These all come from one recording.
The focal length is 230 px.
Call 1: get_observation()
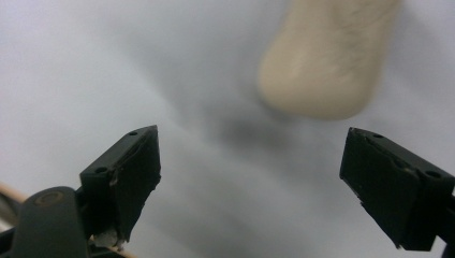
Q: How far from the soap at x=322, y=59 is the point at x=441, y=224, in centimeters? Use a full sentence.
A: In the real scene, the point at x=441, y=224 and the soap at x=322, y=59 are separated by 6.2 centimetres, point to point.
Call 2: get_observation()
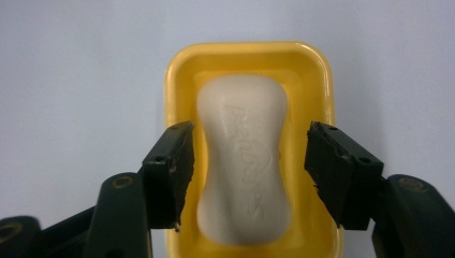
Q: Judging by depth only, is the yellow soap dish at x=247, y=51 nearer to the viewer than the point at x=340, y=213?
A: no
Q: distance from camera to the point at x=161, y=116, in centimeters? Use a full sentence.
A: From the viewpoint of this photo, the point at x=161, y=116 is 16.1 centimetres away.
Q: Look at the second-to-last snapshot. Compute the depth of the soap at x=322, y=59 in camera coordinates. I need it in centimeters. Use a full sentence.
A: The range from the camera to the soap at x=322, y=59 is 8.9 centimetres.
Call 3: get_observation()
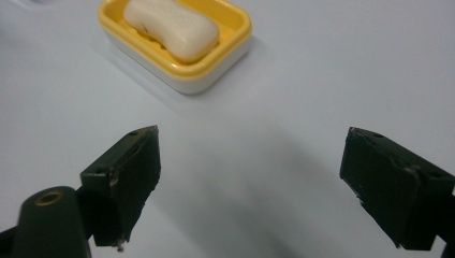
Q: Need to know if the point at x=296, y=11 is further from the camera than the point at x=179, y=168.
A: yes
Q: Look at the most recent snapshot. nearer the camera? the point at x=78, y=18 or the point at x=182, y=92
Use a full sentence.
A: Between the point at x=78, y=18 and the point at x=182, y=92, the one closer to the camera is the point at x=182, y=92.
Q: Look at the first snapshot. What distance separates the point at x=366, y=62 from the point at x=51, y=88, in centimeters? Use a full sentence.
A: The 3D distance between the point at x=366, y=62 and the point at x=51, y=88 comes to 15.6 centimetres.
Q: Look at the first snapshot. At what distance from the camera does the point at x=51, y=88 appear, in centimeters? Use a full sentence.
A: Seen from the camera, the point at x=51, y=88 lies at a depth of 12.8 centimetres.
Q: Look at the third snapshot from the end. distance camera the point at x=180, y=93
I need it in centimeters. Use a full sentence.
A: Seen from the camera, the point at x=180, y=93 lies at a depth of 12.7 centimetres.
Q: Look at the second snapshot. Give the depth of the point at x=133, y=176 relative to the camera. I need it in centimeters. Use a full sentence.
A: In camera coordinates, the point at x=133, y=176 has a depth of 7.0 centimetres.
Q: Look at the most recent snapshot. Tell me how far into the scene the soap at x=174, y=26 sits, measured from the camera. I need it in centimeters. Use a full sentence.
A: From the lens, the soap at x=174, y=26 is about 19.6 centimetres away.
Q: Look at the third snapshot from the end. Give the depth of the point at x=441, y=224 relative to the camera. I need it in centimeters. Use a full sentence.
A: Seen from the camera, the point at x=441, y=224 lies at a depth of 6.2 centimetres.
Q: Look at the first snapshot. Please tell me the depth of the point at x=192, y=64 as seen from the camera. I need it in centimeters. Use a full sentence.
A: Measured from the camera, the point at x=192, y=64 is 12.1 centimetres away.
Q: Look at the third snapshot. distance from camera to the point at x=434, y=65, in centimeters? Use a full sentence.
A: Looking through the camera, the point at x=434, y=65 is about 23.5 centimetres away.
